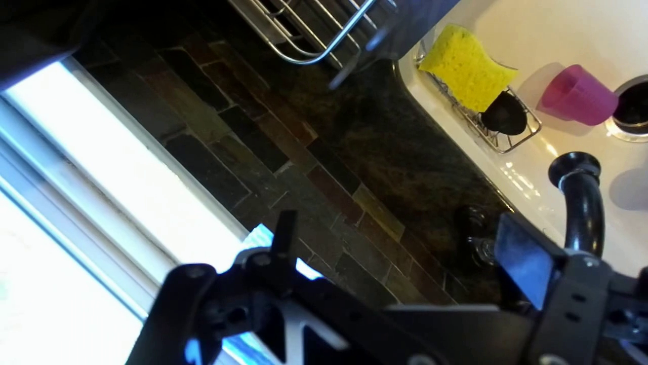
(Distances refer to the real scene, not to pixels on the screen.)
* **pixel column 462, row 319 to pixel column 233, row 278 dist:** 6.6 cm
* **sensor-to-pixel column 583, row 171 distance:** 26.8 cm
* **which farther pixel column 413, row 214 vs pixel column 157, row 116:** pixel column 413, row 214
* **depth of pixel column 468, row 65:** 50.2 cm
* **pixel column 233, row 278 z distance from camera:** 11.4 cm
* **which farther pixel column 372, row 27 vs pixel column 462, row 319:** pixel column 372, row 27
